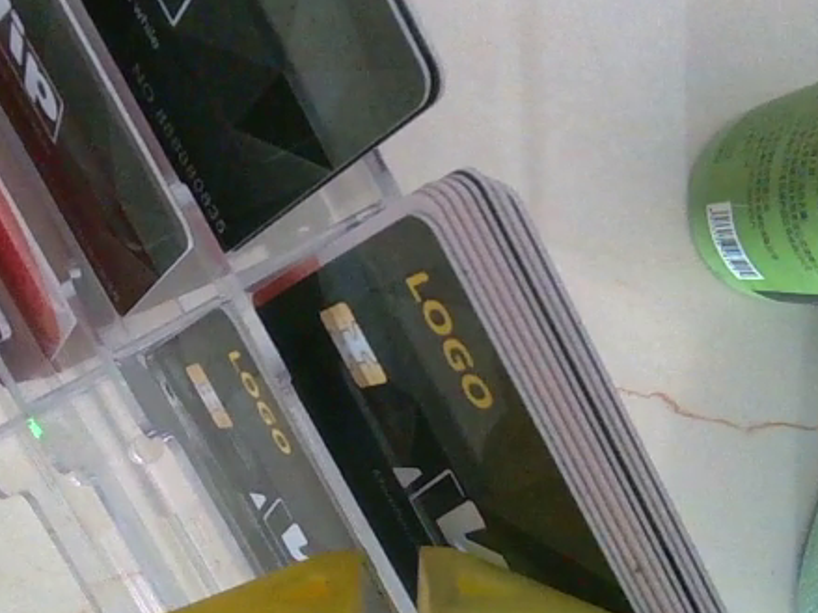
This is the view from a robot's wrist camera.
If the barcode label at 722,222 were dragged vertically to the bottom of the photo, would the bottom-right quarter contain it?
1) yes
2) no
1
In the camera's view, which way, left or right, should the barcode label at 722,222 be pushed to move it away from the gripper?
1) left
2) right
2
